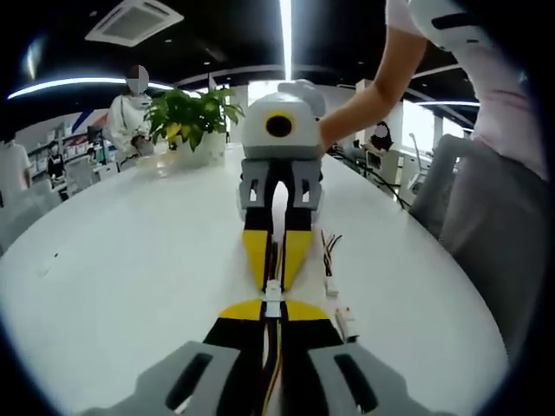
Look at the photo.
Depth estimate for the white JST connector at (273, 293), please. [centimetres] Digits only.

12.7

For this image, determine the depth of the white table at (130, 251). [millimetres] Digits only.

170

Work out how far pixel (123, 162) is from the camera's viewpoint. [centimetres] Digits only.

96.5

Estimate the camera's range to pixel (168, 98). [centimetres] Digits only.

44.6

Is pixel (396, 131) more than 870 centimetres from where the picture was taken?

No

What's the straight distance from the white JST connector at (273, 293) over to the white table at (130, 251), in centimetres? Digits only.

18.4

